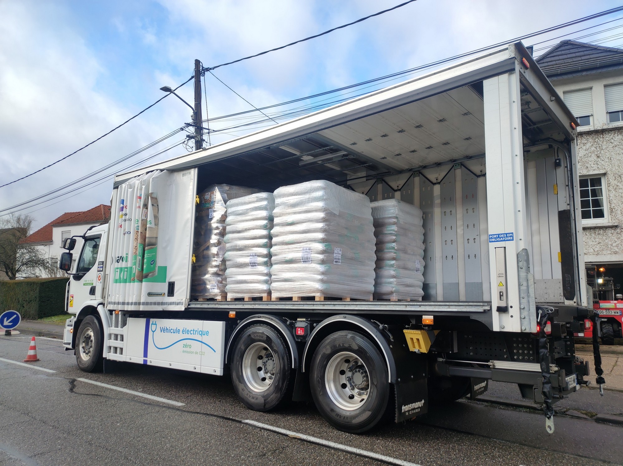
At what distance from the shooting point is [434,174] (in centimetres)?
717

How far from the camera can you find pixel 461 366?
4664mm

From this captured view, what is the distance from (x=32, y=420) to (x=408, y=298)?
4.89 meters

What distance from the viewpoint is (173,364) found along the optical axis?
674 centimetres

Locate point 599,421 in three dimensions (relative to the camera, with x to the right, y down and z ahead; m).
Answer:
(3.49, 2.29, 5.66)

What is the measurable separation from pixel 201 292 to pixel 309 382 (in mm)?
2496

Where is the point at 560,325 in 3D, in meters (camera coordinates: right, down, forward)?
(2.37, 0.88, 4.44)

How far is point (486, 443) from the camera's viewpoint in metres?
4.62

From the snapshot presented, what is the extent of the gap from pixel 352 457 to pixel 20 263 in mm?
33882

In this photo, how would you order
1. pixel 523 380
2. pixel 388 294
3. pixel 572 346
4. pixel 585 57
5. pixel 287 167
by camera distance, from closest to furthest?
1. pixel 523 380
2. pixel 572 346
3. pixel 388 294
4. pixel 287 167
5. pixel 585 57

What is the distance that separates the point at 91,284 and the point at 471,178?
22.8 ft

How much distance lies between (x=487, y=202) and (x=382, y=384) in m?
1.96

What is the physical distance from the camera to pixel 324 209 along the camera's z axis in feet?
18.0

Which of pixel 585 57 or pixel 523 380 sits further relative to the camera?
pixel 585 57

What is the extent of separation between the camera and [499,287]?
12.9ft

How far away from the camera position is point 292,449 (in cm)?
434

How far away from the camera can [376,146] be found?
6566 millimetres

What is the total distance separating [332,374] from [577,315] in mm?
2898

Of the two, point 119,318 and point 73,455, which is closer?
point 73,455

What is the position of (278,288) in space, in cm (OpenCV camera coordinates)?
(-41, 69, 582)

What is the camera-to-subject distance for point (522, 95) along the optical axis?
16.1ft

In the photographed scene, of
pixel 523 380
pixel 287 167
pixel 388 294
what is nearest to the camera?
pixel 523 380

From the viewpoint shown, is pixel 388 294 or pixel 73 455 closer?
pixel 73 455
